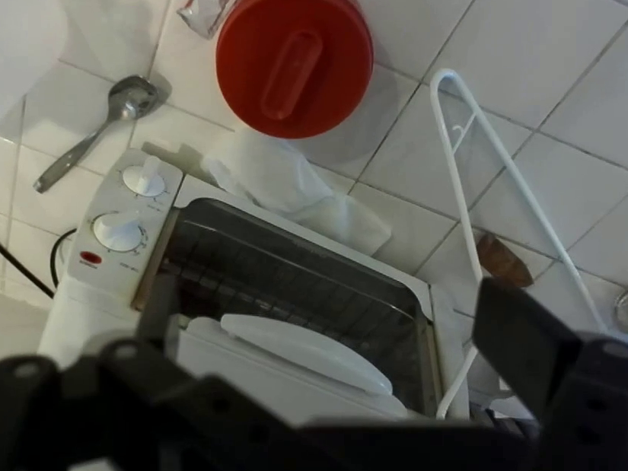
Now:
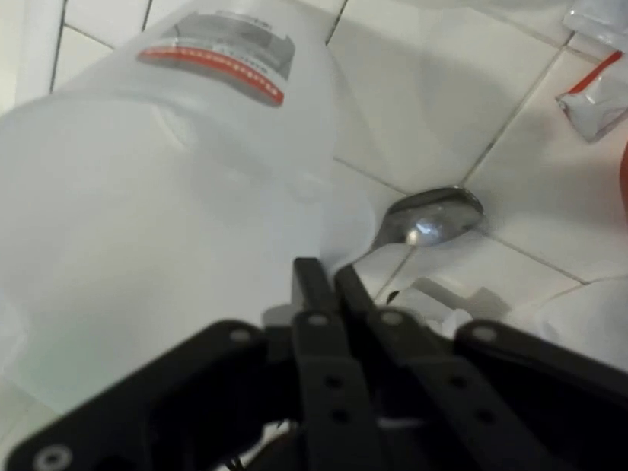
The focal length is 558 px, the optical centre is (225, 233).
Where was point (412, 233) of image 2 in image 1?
[124, 111]
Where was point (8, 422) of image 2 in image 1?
out of view
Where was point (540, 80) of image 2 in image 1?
[169, 0]
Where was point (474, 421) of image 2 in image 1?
on the gripper
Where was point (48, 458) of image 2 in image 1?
on the gripper
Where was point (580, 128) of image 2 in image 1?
[197, 30]
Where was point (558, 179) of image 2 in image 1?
[199, 64]
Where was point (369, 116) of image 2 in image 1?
[79, 32]
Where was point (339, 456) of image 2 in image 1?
on the gripper
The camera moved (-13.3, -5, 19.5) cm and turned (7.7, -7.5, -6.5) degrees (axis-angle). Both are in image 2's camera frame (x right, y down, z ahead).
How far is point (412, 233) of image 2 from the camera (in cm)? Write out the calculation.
Match in image 1: (124, 111)
Lens distortion: small
With the camera's turn undone = (124, 111) rotated by (-7.7, 7.5, 6.5) degrees = (209, 183)
Disparity in x = 209 - 412 = -203 px
Pixels from centre = 209 - 225 = -16 px
Depth = (focal length * move right - pixels from centre * move ahead) / disparity = (558 * (-13.3) - (-16) * 19.5) / (-203) = (-7421.4 - (-312)) / (-203) = -7109.4 / (-203) = 35.0 cm
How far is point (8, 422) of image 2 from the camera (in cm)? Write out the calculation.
Match in image 1: out of view, so can't triangulate
Estimated depth ≈ 53.9 cm
